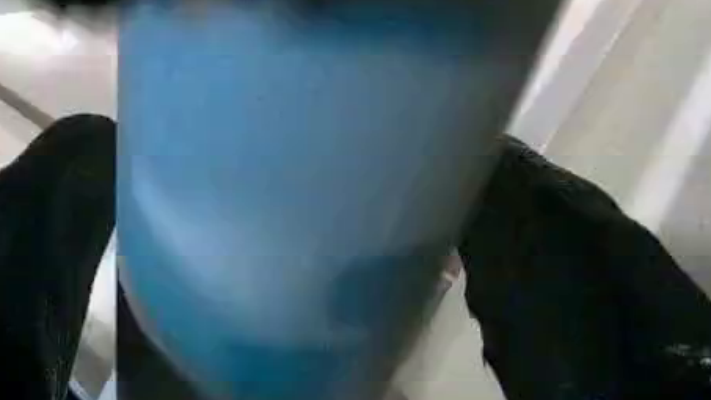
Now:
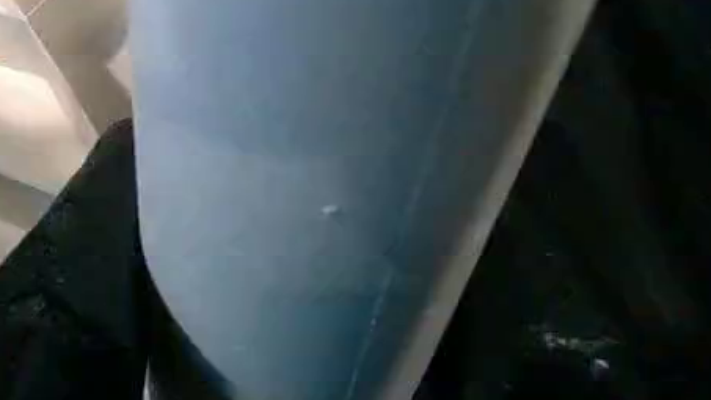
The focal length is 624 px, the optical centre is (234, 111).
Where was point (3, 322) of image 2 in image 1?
on the gripper
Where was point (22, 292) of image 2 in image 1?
on the gripper
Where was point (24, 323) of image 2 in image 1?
on the gripper
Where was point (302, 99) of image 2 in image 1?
out of view
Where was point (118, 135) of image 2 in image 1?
on the gripper
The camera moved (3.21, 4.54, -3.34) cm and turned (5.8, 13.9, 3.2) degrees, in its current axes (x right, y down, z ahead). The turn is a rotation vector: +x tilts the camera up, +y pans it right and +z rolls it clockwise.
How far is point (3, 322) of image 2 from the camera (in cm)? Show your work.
Same point in image 1: it moves with the camera, so can't triangulate
Depth by eye ≈ 6.1 cm
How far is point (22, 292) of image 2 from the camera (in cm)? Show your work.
Same point in image 1: it moves with the camera, so can't triangulate
Depth by eye ≈ 6.5 cm
